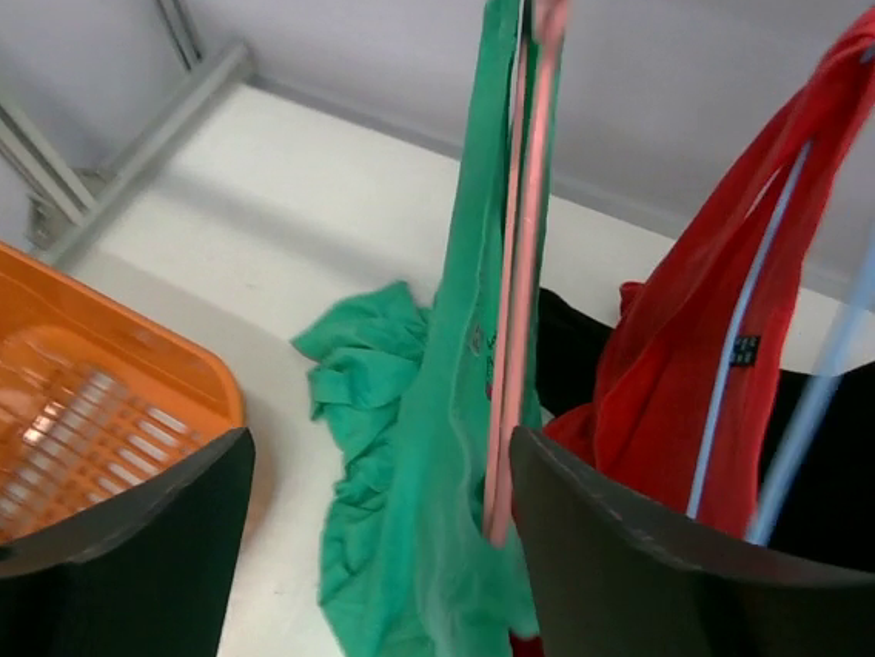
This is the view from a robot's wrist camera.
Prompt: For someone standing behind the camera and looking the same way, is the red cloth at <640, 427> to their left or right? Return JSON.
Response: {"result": "right"}

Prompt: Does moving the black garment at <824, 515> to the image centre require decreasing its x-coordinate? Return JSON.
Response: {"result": "yes"}

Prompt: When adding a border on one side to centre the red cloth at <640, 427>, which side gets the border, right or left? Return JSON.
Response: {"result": "right"}

